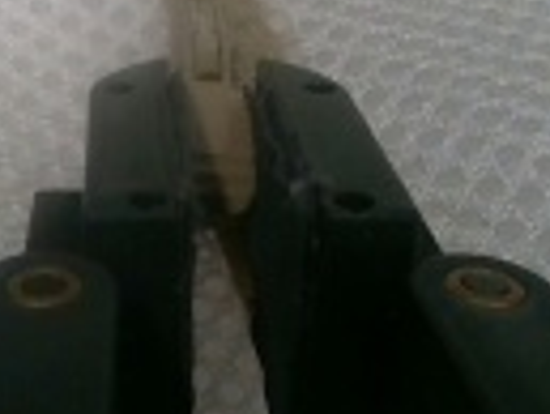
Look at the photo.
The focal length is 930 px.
Out of the spot at pixel [458, 198] and the spot at pixel [415, 394], the one further from the camera is the spot at pixel [458, 198].
The camera sees the spot at pixel [66, 317] at a depth of 0.07 meters.
The real-world distance between the spot at pixel [415, 394] and the spot at pixel [458, 198] is approximately 0.06 meters.
The spot at pixel [253, 23] sits 0.12 meters from the camera.
The depth of the spot at pixel [394, 271] is 0.08 meters.
The spot at pixel [279, 407] sits 0.08 meters from the camera.
As far as I can tell, the spot at pixel [488, 66] is 0.14 meters from the camera.
The spot at pixel [279, 407] and the spot at pixel [253, 23] are 0.05 meters apart.
